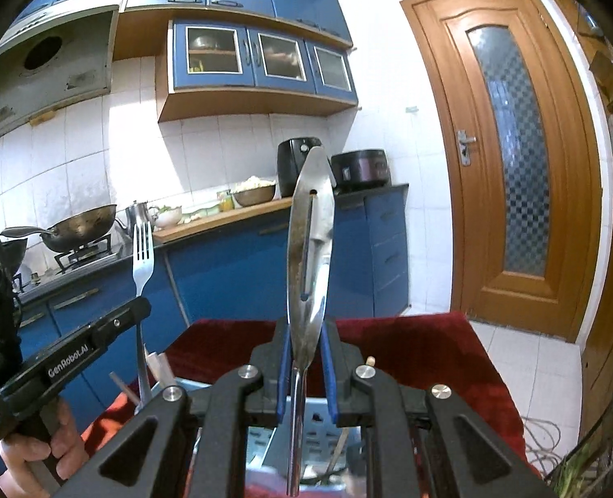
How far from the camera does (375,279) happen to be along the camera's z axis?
121.5 centimetres

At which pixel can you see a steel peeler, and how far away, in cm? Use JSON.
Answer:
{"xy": [309, 239], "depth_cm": 12.6}

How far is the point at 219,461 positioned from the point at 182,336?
52.1 centimetres

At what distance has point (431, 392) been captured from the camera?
0.063 m

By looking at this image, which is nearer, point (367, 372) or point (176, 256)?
point (367, 372)

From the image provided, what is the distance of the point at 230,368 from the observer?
1.172 ft

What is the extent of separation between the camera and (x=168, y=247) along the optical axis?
1.932ft

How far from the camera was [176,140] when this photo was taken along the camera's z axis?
0.996 meters

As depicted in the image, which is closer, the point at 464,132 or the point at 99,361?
the point at 99,361

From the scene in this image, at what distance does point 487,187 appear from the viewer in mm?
972

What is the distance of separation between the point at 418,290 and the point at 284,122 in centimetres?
132.0

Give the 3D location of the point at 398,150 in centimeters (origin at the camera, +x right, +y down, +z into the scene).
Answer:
(52.2, -56.7, 128.8)

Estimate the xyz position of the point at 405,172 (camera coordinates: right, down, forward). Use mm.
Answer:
(563, -437, 1301)

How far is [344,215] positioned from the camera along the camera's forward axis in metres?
1.021

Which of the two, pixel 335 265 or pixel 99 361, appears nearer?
pixel 99 361

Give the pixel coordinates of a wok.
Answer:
[83, 231]

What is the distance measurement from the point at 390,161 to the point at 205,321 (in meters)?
1.291

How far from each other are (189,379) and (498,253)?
1368 millimetres

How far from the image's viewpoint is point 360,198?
1085 millimetres

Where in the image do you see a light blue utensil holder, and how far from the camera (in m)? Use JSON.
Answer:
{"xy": [316, 427], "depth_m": 0.171}
